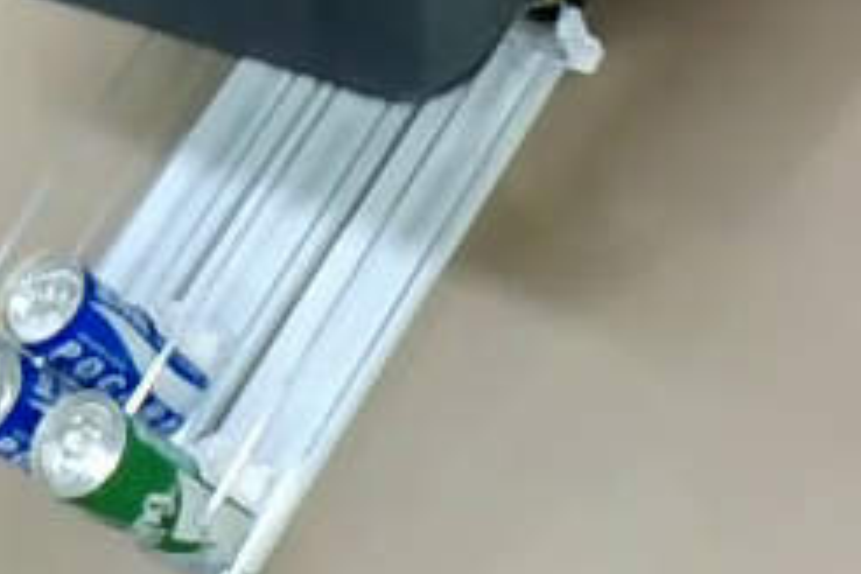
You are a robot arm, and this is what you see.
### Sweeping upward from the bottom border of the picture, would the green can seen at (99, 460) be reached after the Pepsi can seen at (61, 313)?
no

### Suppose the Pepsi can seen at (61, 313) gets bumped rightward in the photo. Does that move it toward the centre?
yes

